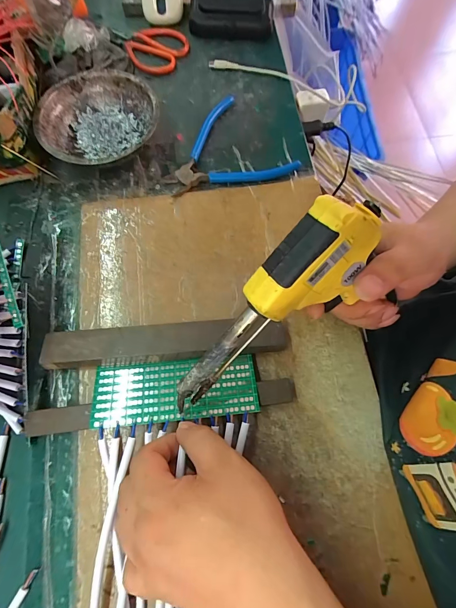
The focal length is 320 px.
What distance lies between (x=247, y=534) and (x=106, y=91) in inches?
17.56

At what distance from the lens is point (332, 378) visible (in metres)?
0.287

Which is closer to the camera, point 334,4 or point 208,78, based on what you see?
point 208,78

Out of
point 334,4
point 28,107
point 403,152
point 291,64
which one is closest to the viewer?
point 28,107

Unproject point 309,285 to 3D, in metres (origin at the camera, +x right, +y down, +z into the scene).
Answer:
(0.051, -0.011, 0.202)

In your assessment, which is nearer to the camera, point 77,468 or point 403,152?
point 77,468

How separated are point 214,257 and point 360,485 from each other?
0.239 meters

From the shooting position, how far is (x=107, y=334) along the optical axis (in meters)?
0.281

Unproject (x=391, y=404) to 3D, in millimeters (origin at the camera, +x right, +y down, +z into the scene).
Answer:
(138, 85, 270)

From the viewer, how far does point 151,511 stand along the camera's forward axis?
6.86 inches

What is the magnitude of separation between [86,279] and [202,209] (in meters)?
0.139

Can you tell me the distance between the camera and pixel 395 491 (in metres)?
0.256

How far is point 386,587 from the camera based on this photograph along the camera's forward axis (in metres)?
0.236

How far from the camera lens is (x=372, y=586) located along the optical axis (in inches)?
9.36

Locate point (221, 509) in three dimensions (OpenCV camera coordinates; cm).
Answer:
(-0.4, 11.1, 17.4)

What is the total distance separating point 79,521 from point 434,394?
288 mm

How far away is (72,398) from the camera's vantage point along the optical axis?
283 mm

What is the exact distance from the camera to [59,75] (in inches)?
15.03

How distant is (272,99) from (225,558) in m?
0.458

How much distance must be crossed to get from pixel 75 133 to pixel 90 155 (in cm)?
3.8

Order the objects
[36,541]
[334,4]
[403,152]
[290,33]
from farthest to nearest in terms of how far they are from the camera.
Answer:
[403,152]
[334,4]
[290,33]
[36,541]

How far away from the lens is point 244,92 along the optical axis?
0.403 meters

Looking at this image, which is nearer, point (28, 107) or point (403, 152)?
point (28, 107)
